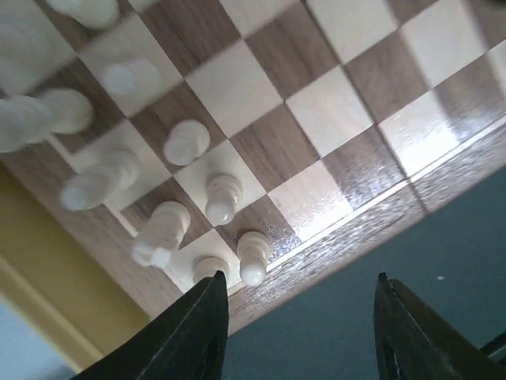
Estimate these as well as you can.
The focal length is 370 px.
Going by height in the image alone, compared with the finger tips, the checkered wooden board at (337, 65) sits higher.
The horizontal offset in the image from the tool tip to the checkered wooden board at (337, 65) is 1.4 cm right.
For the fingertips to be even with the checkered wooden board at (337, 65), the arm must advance 8.8 cm.
